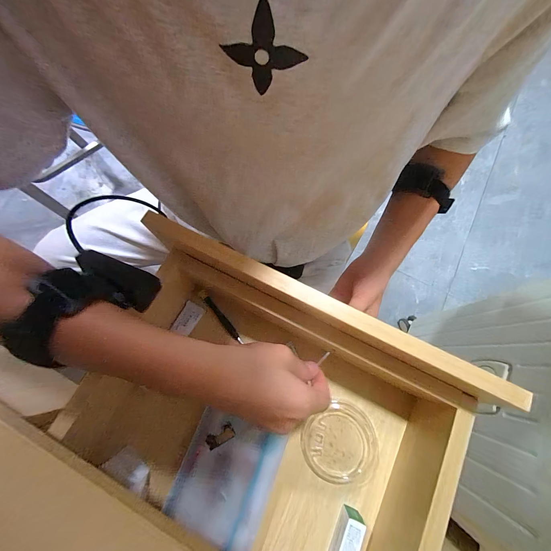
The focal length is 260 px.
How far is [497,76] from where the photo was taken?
19.3 cm

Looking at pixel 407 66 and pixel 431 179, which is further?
pixel 431 179

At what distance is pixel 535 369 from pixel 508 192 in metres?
1.086

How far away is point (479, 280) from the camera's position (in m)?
0.985

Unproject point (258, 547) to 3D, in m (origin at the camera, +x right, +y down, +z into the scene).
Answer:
(-0.019, 0.295, 0.284)

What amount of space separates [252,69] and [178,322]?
300 mm

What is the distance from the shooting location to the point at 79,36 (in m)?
0.148

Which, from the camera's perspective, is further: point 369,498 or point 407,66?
point 369,498

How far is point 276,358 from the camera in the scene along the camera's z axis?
0.734 feet

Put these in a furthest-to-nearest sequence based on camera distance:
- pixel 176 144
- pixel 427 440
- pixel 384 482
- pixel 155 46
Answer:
pixel 384 482 → pixel 427 440 → pixel 176 144 → pixel 155 46

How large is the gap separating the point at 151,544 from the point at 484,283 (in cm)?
118.0

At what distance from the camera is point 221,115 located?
18.4 centimetres

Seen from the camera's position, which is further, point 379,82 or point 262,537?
point 262,537

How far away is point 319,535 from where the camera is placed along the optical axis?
28.9 centimetres

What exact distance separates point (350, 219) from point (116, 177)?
1141 mm

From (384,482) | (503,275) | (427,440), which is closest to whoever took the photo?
(427,440)

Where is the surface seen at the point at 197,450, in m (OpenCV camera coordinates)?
(-0.089, 0.202, 0.300)

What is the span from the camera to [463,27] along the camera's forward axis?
13.9cm

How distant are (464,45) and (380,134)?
62 mm

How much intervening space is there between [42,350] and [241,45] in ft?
0.728

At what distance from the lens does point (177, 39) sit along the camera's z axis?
0.462 ft

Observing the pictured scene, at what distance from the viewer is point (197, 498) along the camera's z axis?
29.0 cm

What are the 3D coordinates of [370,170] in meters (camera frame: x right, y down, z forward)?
(0.091, -0.100, 0.249)
